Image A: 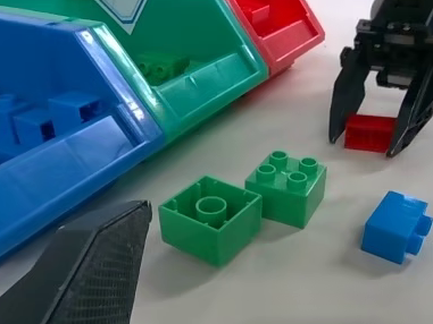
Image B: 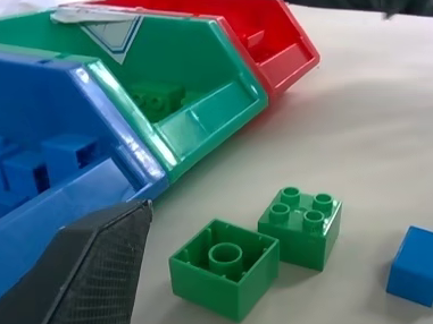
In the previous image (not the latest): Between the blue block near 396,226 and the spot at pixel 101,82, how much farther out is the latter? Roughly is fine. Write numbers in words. forty millimetres
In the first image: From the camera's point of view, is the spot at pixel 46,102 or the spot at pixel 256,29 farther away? the spot at pixel 256,29
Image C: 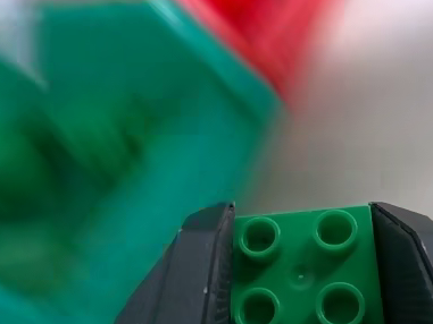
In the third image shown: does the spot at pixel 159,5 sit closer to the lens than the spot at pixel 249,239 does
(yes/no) no
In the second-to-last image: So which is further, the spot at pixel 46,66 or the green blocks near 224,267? the spot at pixel 46,66
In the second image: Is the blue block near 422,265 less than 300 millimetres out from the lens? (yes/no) yes
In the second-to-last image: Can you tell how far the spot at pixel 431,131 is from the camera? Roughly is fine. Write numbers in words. three hundred eleven millimetres
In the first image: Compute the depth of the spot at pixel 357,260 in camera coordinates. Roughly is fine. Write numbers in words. one hundred eighty-seven millimetres
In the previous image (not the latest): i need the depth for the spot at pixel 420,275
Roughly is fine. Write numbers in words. one hundred sixty-six millimetres
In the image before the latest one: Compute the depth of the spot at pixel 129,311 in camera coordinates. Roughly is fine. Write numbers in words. eighty-eight millimetres
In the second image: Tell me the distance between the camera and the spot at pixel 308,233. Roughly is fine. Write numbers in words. one hundred ninety-one millimetres
